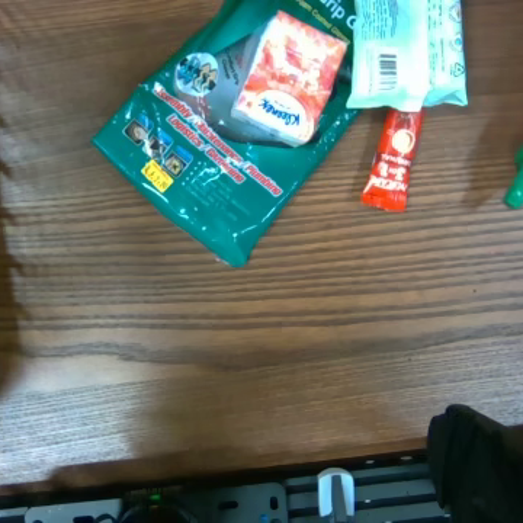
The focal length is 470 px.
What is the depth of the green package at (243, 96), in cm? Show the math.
Actual size ≈ 12.6 cm
Opposite edges: (180, 48), (323, 158)
Size in pixels = √((323 − 180)² + (158 − 48)²) = 180 px
Depth = focal length × actual size ÷ size in pixels = 470 × 12.6 ÷ 180 = 32.9 cm
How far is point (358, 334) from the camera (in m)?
0.369
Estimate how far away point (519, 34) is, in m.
0.346
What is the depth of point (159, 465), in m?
0.380
